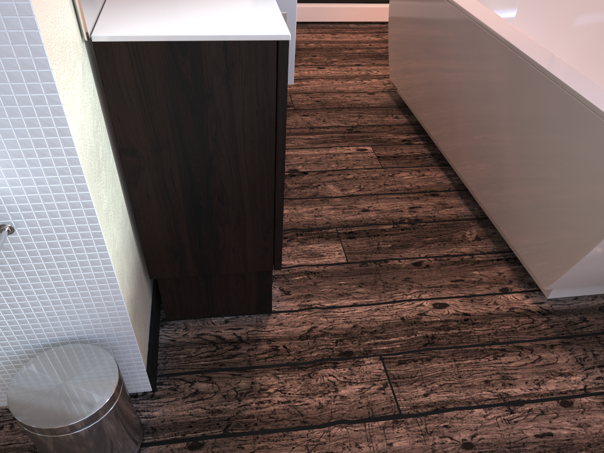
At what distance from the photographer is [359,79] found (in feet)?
10.3

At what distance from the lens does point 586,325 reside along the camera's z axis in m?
1.66

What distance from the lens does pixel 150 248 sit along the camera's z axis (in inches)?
52.9

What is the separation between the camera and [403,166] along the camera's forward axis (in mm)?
2361

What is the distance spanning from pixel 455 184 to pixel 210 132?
143 centimetres

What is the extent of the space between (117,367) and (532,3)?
2.68 metres

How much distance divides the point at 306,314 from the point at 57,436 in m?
0.80

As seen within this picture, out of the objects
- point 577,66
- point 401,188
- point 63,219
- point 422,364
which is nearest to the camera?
point 63,219

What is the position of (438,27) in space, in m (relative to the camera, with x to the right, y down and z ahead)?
(0.57, -0.92, 2.19)

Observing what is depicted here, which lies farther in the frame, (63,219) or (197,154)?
(197,154)

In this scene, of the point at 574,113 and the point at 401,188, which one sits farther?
the point at 401,188

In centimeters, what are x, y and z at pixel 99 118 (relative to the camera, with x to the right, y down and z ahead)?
(-40, -25, 103)

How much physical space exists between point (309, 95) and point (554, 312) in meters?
1.80

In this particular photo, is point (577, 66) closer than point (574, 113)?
No

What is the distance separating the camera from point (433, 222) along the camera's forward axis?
6.70 feet

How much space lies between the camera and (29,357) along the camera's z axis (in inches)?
47.9

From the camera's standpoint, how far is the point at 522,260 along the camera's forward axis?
1.83 metres

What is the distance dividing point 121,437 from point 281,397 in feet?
1.39

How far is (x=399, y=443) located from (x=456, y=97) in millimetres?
1376

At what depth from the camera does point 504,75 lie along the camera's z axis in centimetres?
171

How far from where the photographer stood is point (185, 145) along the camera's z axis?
45.0 inches

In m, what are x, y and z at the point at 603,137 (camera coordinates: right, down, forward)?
(0.74, -0.27, 1.29)

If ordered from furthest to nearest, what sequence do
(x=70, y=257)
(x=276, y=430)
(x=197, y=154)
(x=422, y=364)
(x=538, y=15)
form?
(x=538, y=15) → (x=422, y=364) → (x=276, y=430) → (x=197, y=154) → (x=70, y=257)
